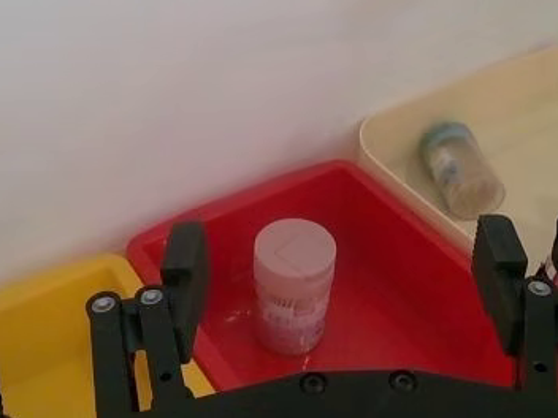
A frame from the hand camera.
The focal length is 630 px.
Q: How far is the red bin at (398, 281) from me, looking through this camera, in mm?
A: Around 457 mm.
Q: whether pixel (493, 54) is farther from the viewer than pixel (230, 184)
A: yes
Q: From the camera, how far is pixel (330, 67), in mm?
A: 449 mm.
